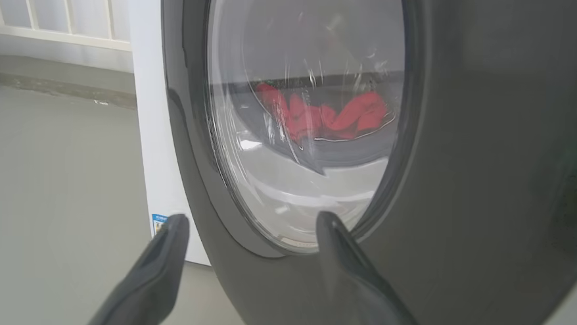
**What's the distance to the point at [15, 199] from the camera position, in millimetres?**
Around 655 millimetres

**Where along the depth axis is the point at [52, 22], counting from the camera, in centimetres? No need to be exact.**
Around 106 centimetres

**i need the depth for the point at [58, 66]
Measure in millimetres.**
Around 1193 millimetres

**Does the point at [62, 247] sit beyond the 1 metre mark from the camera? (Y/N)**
N

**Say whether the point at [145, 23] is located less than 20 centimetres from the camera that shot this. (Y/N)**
N

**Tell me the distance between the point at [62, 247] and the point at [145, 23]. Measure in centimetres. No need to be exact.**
Around 47 centimetres

